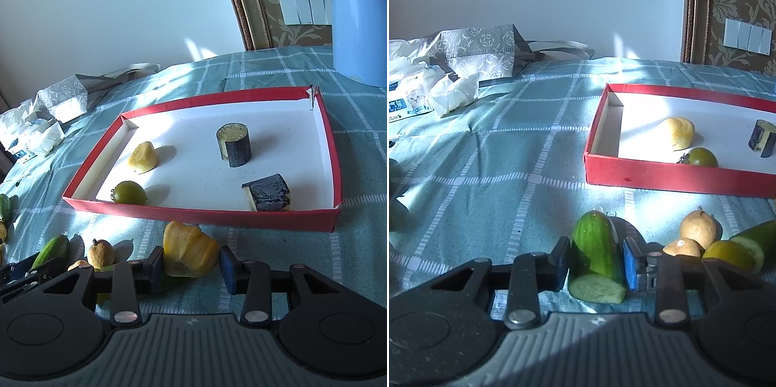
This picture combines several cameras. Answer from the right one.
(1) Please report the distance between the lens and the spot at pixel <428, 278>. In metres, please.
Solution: About 0.17 m
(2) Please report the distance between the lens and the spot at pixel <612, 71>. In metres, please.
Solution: About 0.49 m
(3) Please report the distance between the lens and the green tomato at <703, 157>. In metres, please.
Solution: About 0.21 m
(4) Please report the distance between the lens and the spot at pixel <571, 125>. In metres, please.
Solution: About 0.32 m
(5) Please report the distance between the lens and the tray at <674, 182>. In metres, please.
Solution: About 0.22 m
